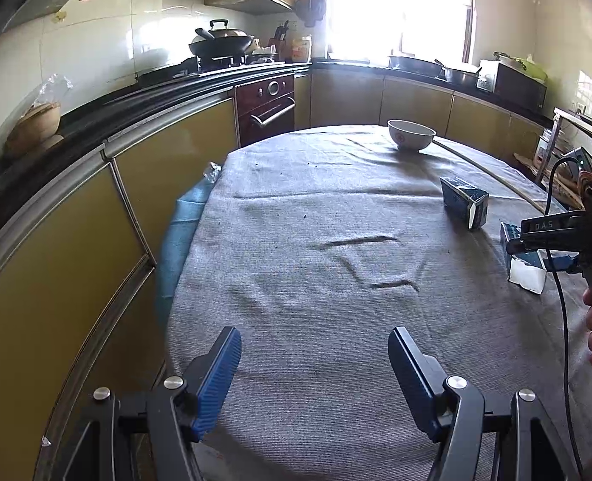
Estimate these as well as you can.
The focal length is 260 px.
Quick sanity check: the point at (424, 303) more than 9cm out from the camera?
[a] Yes
[b] No
a
How far does the point at (382, 205) lie from the point of view of this shot?
[a] 25.1cm
[b] 12.3cm
[c] 17.6cm
[d] 35.9cm
d
how much behind the point at (242, 98) is the point at (283, 103)
[a] 19.8cm
[b] 77.9cm
[c] 49.4cm
[d] 31.3cm
d
How far is the point at (424, 303) from the point at (283, 103)?
[a] 197.8cm
[b] 392.5cm
[c] 99.7cm
c
In terms of distance from the camera, does the point at (241, 219) exceed the point at (275, 52)?
[a] Yes
[b] No
b
What's the range from the camera to the point at (376, 402)?
[a] 34.8cm
[b] 15.9cm
b
